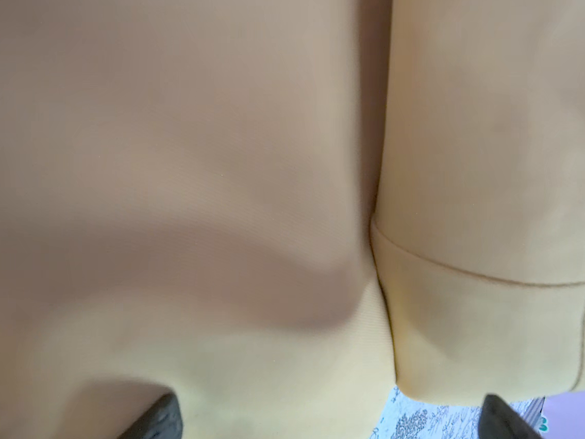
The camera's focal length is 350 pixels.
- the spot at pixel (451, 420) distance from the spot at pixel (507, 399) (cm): 17.3
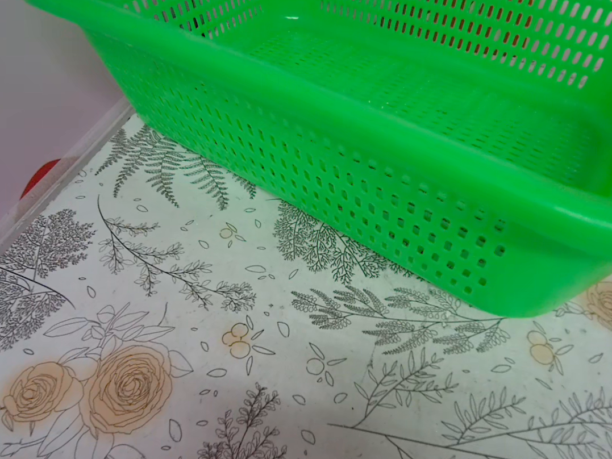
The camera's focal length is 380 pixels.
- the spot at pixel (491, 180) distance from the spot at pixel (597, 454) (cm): 11.6
